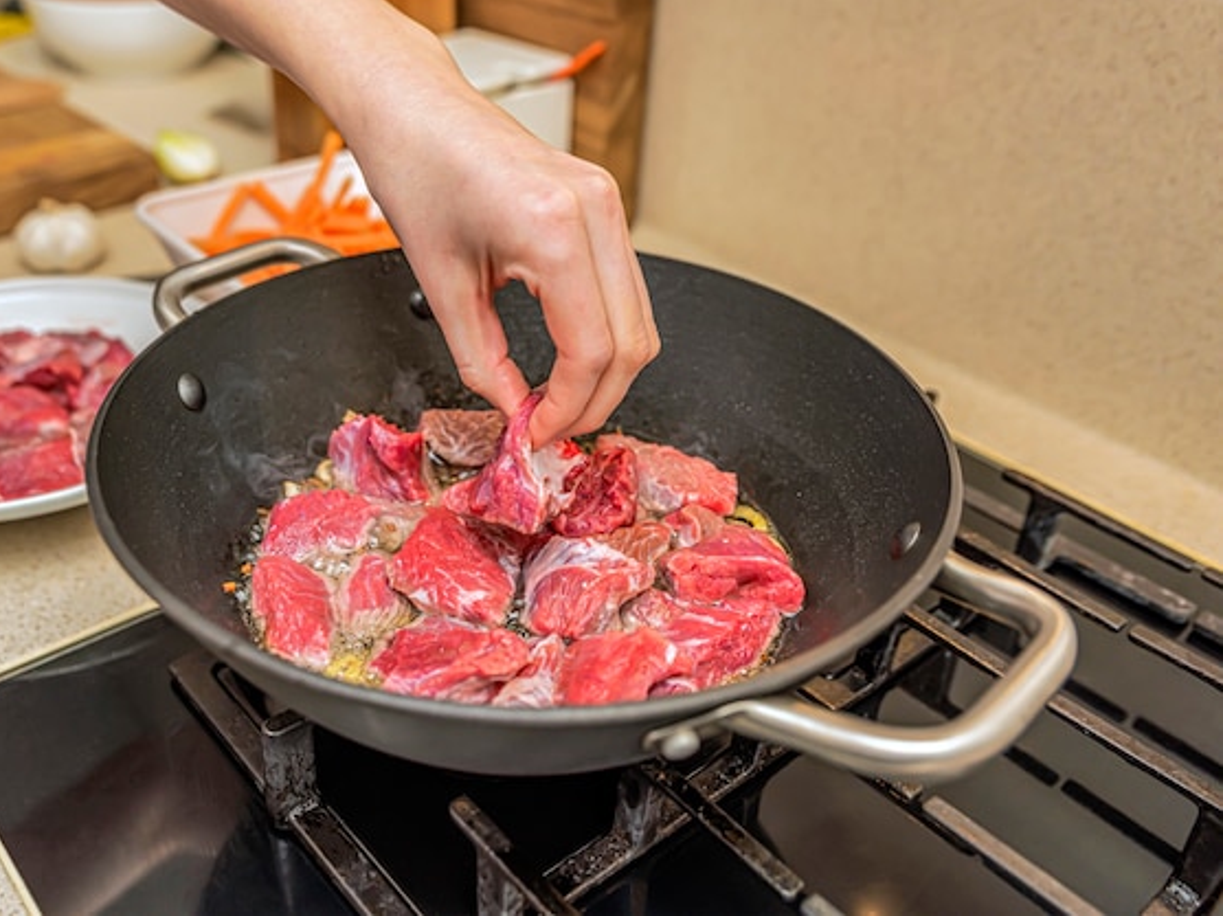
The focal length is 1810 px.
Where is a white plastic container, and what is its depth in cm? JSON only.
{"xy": [514, 71], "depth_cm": 93.2}
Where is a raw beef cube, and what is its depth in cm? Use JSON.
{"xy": [451, 660], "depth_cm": 63.2}
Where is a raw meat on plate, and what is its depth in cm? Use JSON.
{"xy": [3, 409], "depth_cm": 80.1}
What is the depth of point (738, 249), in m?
0.95
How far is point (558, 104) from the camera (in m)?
0.95
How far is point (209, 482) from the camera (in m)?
0.70
